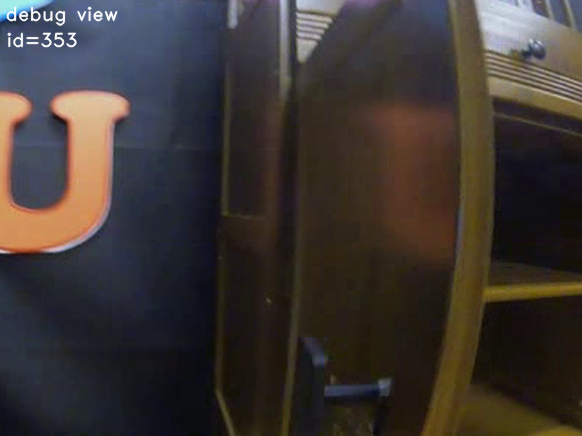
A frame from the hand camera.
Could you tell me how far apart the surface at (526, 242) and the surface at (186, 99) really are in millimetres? They're about 654 millimeters apart.
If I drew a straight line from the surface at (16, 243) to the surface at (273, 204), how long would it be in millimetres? Somewhere around 471 millimeters.
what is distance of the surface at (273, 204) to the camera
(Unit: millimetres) It's 400 millimeters away.
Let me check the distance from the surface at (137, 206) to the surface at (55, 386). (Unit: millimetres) The distance is about 369 millimeters.
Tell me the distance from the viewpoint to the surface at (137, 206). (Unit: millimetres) Approximately 717 millimeters.
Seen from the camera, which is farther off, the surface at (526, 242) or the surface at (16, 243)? The surface at (526, 242) is further.
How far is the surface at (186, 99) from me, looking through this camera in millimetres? About 752 millimeters from the camera.
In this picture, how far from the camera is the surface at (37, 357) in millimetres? Somewhere near 647 millimeters.
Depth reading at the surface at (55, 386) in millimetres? That's 658 millimeters.
